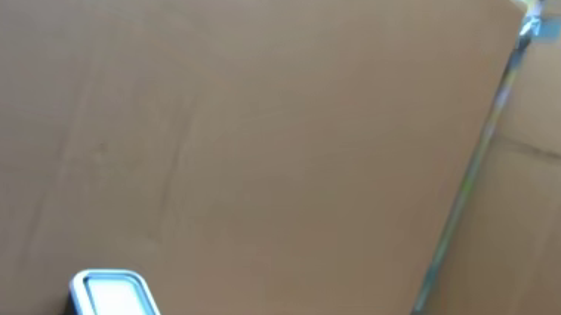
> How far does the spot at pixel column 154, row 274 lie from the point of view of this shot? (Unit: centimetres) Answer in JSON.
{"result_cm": 71.1}
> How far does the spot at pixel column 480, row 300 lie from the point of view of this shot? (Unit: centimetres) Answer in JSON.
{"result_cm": 102.7}
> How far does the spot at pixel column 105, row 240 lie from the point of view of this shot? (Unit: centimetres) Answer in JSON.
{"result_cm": 66.2}
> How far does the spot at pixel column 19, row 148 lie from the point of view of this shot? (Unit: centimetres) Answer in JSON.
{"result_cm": 58.2}
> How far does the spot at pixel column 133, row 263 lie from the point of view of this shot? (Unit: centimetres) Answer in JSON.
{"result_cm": 69.1}
